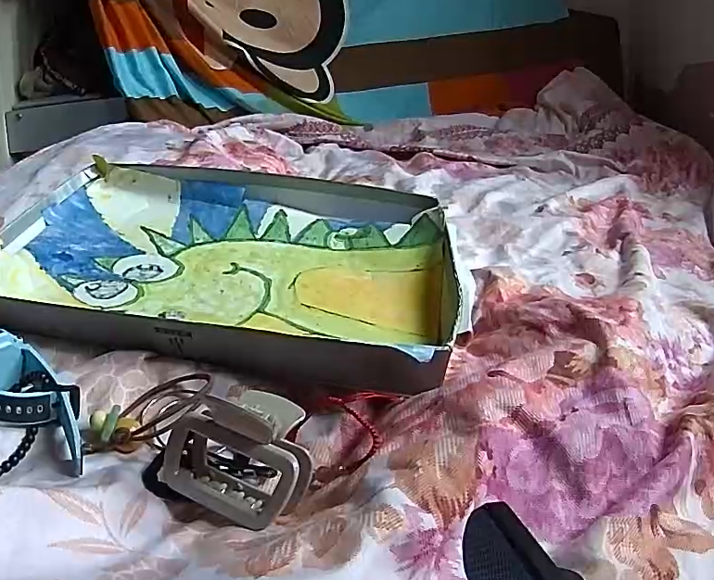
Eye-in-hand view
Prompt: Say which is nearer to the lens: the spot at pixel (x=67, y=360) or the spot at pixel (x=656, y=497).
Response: The spot at pixel (x=656, y=497)

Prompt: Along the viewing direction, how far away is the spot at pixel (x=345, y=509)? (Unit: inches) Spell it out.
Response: Eight inches

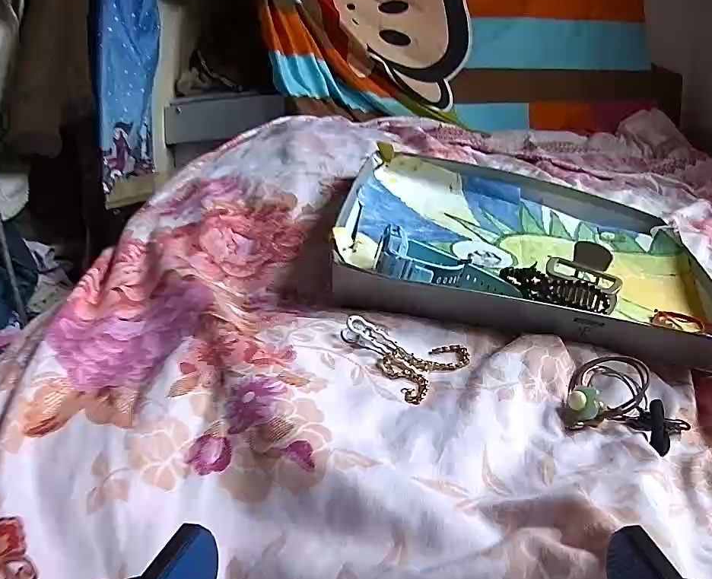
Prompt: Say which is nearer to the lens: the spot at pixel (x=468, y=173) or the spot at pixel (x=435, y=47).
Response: The spot at pixel (x=468, y=173)

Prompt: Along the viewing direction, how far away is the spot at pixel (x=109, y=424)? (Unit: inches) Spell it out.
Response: Eight inches

